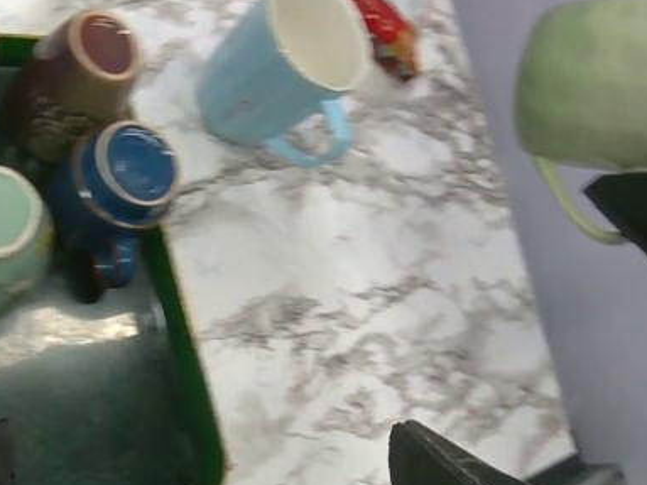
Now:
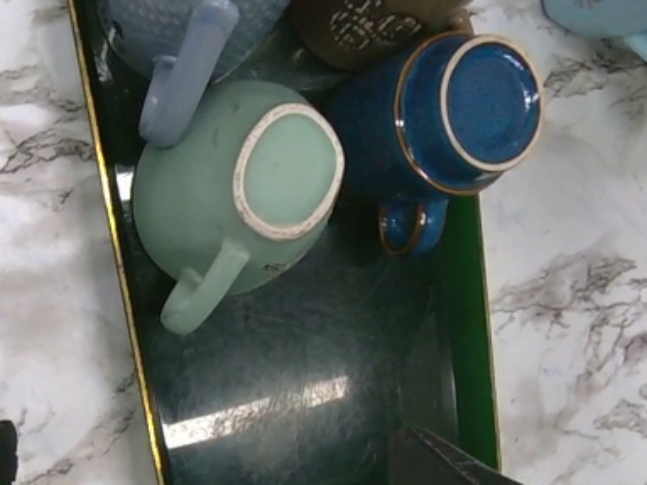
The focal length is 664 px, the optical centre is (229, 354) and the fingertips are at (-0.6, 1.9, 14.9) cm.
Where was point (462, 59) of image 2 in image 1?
[114, 135]
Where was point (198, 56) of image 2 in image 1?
out of view
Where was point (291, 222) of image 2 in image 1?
[2, 244]
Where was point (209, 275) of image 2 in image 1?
out of view
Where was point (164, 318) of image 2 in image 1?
out of view
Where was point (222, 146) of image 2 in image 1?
out of view
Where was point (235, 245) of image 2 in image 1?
out of view
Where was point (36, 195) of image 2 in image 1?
out of view
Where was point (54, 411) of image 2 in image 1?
out of view
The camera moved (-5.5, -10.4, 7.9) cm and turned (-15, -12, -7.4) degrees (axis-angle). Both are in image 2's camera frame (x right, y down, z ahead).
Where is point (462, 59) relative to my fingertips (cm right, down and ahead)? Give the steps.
In image 1: (114, 135)
Lens distortion: small
Corrected for the turn = (114, 135) rotated by (15, 12, 7.4) degrees = (294, -84)
Parallax in x = 294 - 462 = -168 px
Pixels from centre = 294 - 229 = 65 px
Depth = (focal length * move right - pixels from centre * move ahead) / parallax = (664 * (-5.5) - 65 * 7.9) / (-168) = (-3652 - 513.5) / (-168) = -4165.5 / (-168) = 24.8 cm
Right of the camera = (x - centre x) * depth / focal length = (462 - 229) * 24.8 / 664 = 8.7 cm
Down from the camera = (y - centre y) * depth / focal length = (59 - 354) * 24.8 / 664 = -11.0 cm
Offset = (right, down, depth) - fingertips = (8.7, -11.0, 24.8) - (-0.6, 1.9, 14.9) = (9.3, -12.9, 9.9) cm
Would closing now pinch that exact spot? no
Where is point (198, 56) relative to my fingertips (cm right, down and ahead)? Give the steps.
In image 1: out of view, so can't triangulate
Depth: about 22.1 cm
Right of the camera = (x - centre x) * depth / focal length = (198 - 229) * 22.1 / 664 = -1.0 cm
Down from the camera = (y - centre y) * depth / focal length = (56 - 354) * 22.1 / 664 = -9.9 cm
Offset = (right, down, depth) - fingertips = (-1.0, -9.9, 22.1) - (-0.6, 1.9, 14.9) = (-0.4, -11.8, 7.2) cm
Would closing now pinch that exact spot? no
